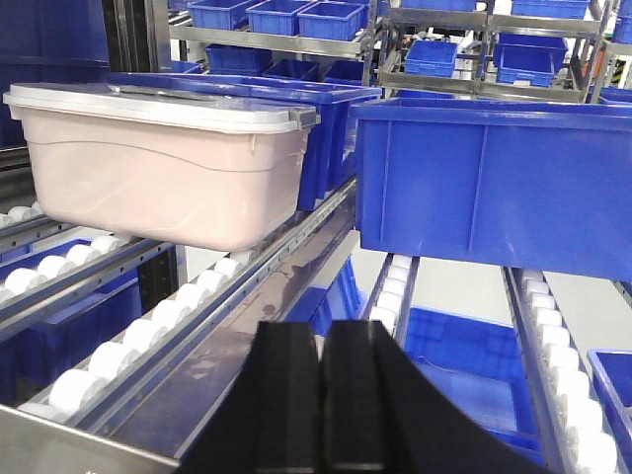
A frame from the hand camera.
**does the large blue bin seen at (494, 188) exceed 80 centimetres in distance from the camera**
No

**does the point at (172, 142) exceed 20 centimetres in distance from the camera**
Yes

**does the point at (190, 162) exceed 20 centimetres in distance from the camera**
Yes

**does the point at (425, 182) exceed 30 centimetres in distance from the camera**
Yes

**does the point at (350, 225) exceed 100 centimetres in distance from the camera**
No

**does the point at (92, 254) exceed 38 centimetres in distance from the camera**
Yes

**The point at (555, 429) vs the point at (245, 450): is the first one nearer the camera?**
No

